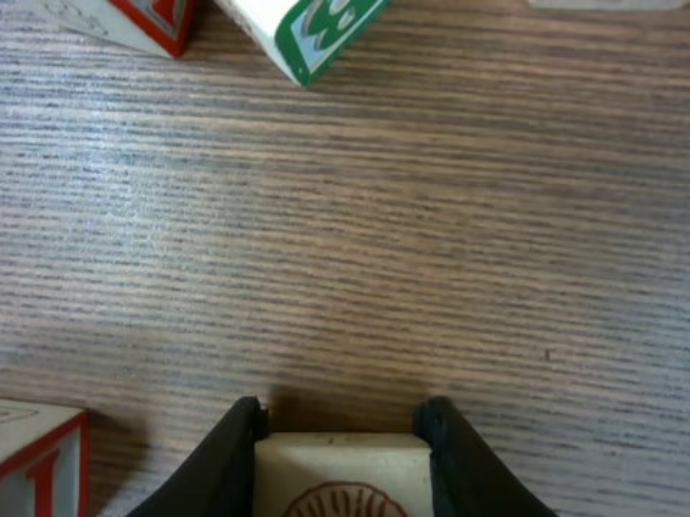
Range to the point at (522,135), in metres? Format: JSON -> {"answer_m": 0.095}
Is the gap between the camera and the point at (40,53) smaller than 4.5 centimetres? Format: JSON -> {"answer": false}
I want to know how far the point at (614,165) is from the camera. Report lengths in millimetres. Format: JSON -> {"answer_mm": 94}
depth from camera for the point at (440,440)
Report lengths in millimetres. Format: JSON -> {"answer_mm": 79}
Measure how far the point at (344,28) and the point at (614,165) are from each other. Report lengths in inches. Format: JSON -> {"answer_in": 2.4}
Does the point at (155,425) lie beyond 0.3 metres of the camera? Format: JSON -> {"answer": false}
